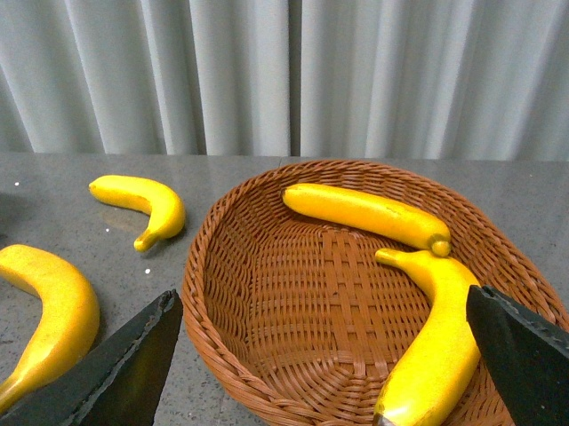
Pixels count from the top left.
### Is the smooth bright-yellow banana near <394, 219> too wide to grasp if the fingers open to 21 mm? True or false?
true

### For the smooth bright-yellow banana to end up at the brown woven wicker basket near <300, 324>, does it shift right or left?
left

### Does the smooth bright-yellow banana need to move down or up in the image so that it reaches the brown woven wicker basket near <300, 324>?
down

